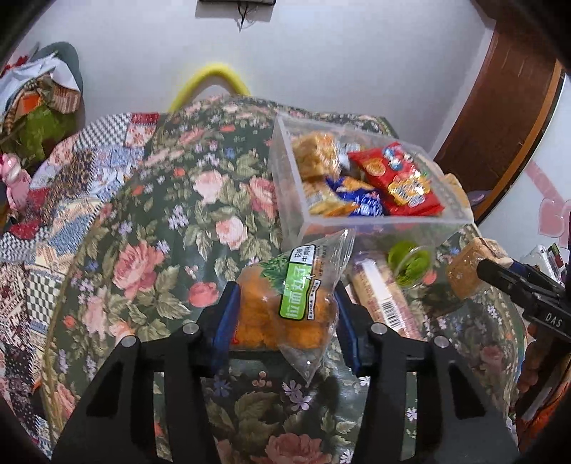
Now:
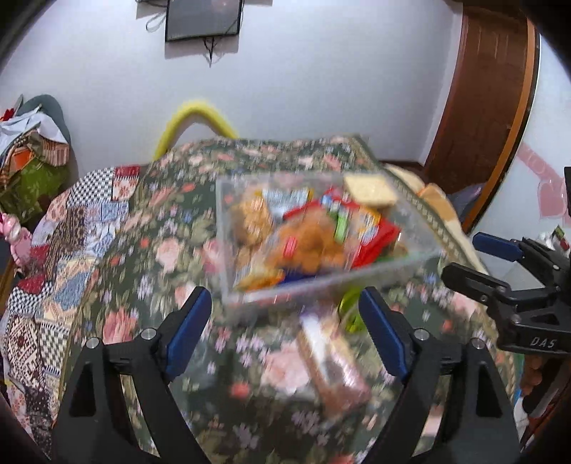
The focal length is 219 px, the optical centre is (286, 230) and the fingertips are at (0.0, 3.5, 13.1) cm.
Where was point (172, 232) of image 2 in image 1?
[214, 164]
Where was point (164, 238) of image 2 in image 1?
[204, 170]
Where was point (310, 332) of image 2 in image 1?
[369, 274]
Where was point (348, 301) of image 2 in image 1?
[397, 254]
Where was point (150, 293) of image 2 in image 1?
[185, 224]
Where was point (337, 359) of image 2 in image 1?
[395, 303]
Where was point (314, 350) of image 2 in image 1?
[374, 291]
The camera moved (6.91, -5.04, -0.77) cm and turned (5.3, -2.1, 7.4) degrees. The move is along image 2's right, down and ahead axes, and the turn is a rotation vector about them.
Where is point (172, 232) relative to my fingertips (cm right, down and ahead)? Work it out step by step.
In image 1: (214, 164)
Lens distortion: too large to triangulate
Depth ≈ 28.4 cm
Right of the camera ≈ -16.3 cm
Down from the camera ≈ 0.2 cm
From the fingertips = (right, down, depth) - fingertips = (-16.3, 0.2, 28.4) - (0.0, 3.5, 13.1) = (-16.3, -3.3, 15.3) cm
If I closed now, would that point be between the fingertips? no
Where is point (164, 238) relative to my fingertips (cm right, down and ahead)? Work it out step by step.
In image 1: (204, 170)
Lens distortion: too large to triangulate
Depth ≈ 27.5 cm
Right of the camera ≈ -17.1 cm
Down from the camera ≈ 1.1 cm
From the fingertips = (right, down, depth) - fingertips = (-17.1, 1.1, 27.5) - (0.0, 3.5, 13.1) = (-17.1, -2.4, 14.4) cm
If I closed now, would that point be between the fingertips? no
